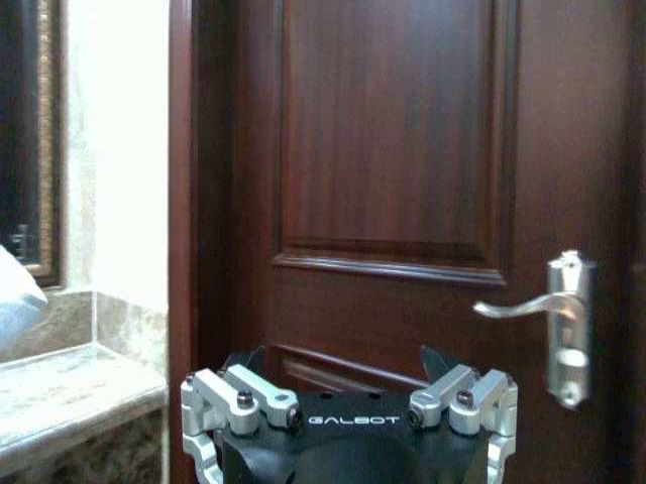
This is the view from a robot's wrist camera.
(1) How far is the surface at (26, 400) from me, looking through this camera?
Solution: The depth is 24.5 inches.
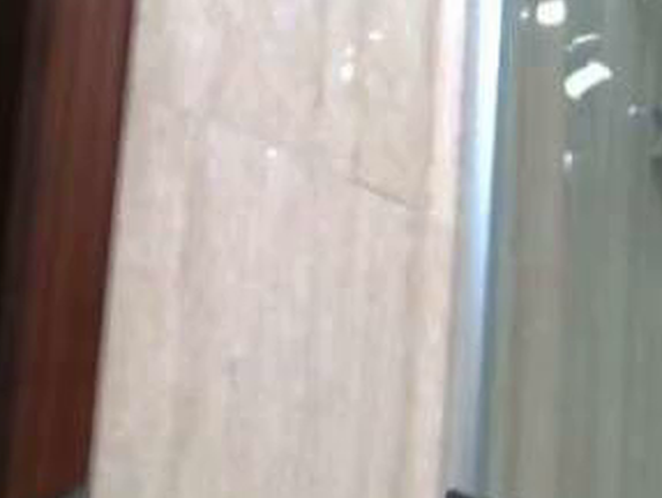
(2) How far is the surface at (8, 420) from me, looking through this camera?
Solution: The depth is 19.8 inches.
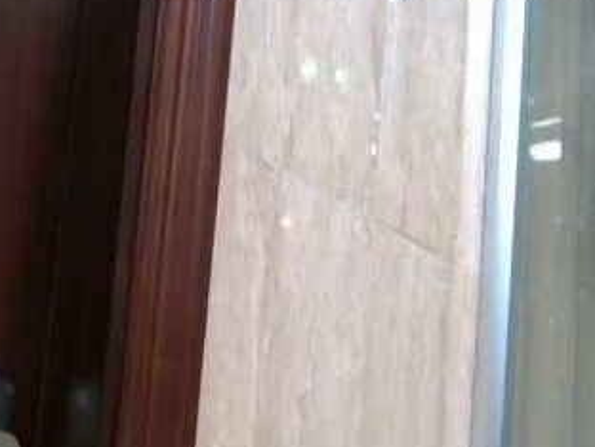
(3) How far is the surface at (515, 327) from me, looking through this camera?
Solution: The depth is 33.7 inches.
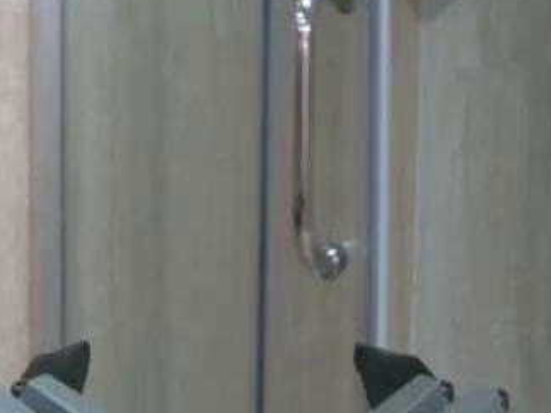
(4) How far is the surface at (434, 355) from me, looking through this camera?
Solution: The depth is 48.8 inches.
